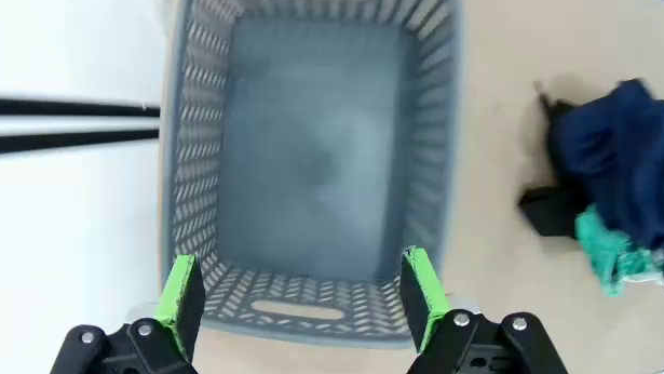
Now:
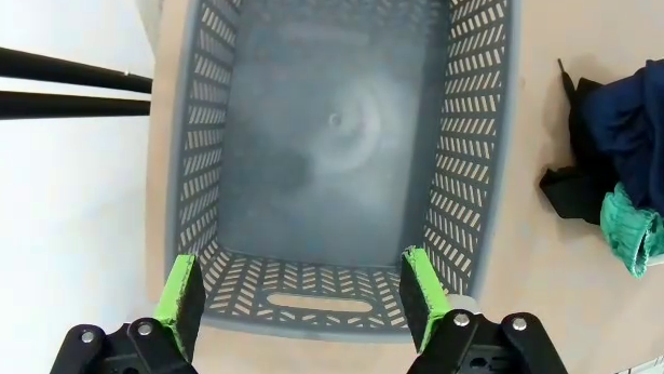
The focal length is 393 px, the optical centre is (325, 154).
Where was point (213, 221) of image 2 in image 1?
[212, 235]
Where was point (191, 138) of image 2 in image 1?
[184, 171]
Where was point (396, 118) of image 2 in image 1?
[372, 145]
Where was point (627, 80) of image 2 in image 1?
[598, 102]
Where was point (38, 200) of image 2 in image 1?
[71, 215]
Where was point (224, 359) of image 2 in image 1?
[227, 357]
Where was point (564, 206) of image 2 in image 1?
[544, 225]
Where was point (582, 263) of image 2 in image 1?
[567, 278]
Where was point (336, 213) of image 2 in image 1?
[320, 231]
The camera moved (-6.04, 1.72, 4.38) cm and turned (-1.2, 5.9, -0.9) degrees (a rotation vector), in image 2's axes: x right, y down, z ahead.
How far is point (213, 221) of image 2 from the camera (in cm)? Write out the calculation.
Match in image 1: (212, 235)
Lens distortion: small
With the camera's turn undone = (212, 235) rotated by (1.2, -5.9, 0.9) degrees = (166, 227)
Disparity in x = 166 - 213 = -47 px
Pixels from centre = 166 - 325 = -159 px
Depth = (focal length × move right - pixels from centre × move ahead) / disparity = (393 × (-6.04) - (-159) × 4.38) / (-47) = (-2373.72 - (-696.42)) / (-47) = -1677.3 / (-47) = 35.7 cm
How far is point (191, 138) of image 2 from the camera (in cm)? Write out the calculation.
Match in image 1: (184, 171)
Lens distortion: too large to triangulate
Estimated depth ≈ 26.6 cm
